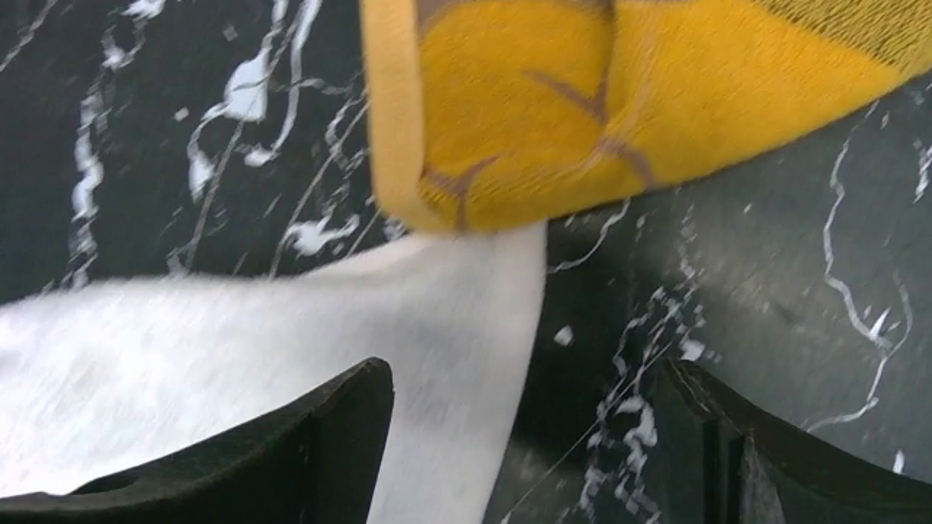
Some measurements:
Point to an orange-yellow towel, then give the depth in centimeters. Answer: (593, 74), 16.6 cm
